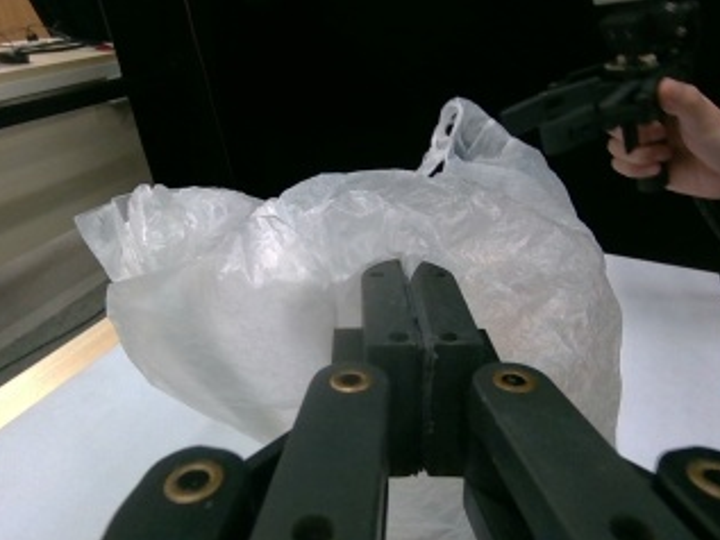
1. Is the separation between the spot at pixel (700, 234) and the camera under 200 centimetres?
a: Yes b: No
a
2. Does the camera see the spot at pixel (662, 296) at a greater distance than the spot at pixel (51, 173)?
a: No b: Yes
a
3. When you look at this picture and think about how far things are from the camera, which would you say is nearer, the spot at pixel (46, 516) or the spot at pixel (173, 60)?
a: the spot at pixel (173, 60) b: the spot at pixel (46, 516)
b
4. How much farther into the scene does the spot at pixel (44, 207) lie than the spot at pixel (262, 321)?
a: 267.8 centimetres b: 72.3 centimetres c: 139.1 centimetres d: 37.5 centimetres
c
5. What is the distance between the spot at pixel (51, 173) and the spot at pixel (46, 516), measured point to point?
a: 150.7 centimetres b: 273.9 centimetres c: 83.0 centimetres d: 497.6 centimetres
a
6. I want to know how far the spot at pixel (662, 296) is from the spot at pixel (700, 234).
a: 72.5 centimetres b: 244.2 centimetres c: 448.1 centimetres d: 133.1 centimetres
a
